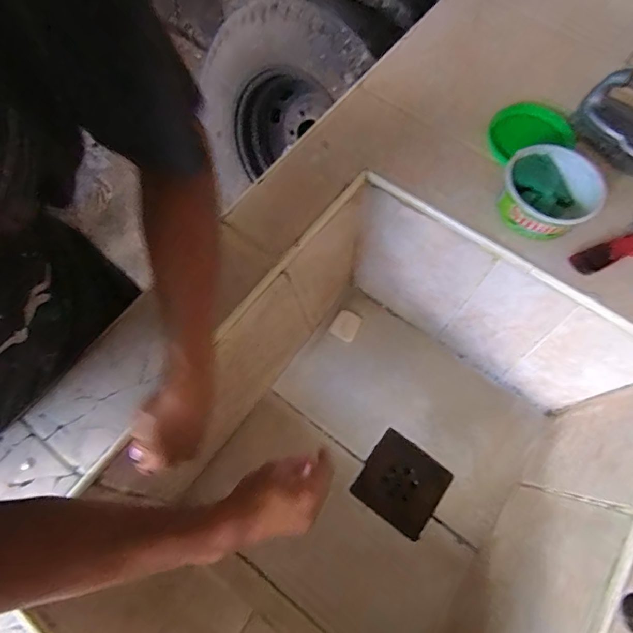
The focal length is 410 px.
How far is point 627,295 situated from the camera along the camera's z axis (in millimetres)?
479

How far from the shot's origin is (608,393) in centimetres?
53.4

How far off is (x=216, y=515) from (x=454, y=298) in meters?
0.410

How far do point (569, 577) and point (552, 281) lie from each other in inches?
12.55

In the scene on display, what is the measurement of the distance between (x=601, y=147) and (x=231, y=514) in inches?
25.57

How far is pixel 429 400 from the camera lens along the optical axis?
59.9 centimetres

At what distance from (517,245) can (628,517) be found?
0.312 metres

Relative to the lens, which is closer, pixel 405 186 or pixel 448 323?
pixel 405 186

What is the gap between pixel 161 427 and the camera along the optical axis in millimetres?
373

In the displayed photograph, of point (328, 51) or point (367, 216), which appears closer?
point (367, 216)

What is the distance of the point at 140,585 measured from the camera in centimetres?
44.2

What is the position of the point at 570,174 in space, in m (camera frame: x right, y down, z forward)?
(0.317, -0.178, 0.510)

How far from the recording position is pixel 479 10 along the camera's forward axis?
738mm

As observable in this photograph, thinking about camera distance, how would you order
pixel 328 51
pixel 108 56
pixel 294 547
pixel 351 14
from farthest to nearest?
1. pixel 351 14
2. pixel 328 51
3. pixel 294 547
4. pixel 108 56

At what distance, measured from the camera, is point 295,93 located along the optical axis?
47.24 inches

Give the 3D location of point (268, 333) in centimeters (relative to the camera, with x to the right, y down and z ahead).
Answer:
(-6.3, 2.3, 54.1)

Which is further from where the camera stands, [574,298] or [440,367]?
[440,367]

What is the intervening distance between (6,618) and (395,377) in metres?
0.494

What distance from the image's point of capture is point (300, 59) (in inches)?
40.63

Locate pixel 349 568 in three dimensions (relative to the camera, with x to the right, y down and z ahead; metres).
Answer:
(0.043, 0.324, 0.524)

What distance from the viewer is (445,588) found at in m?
0.516

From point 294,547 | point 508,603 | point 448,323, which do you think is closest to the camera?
point 508,603

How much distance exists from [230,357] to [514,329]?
38.0 centimetres
